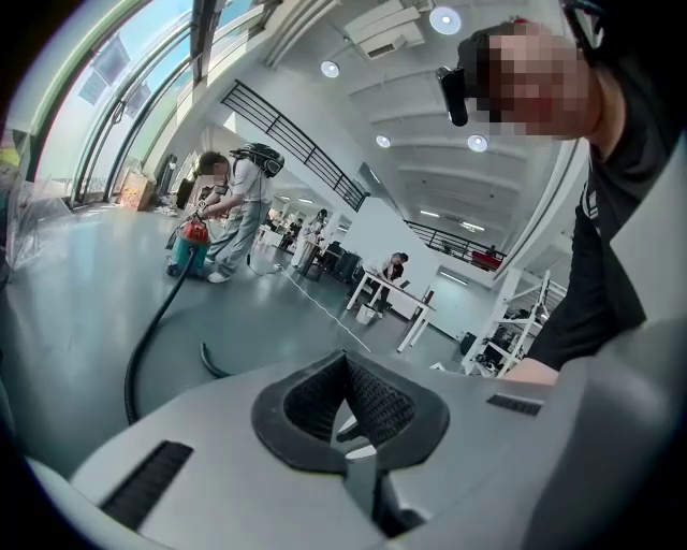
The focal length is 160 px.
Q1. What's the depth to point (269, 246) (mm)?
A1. Approx. 5077mm.

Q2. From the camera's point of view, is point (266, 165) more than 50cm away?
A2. Yes.

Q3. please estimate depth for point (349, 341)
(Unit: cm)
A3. Approx. 170cm.

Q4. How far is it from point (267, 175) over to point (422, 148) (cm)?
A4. Approx. 662cm.

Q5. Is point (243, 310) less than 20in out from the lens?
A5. No.

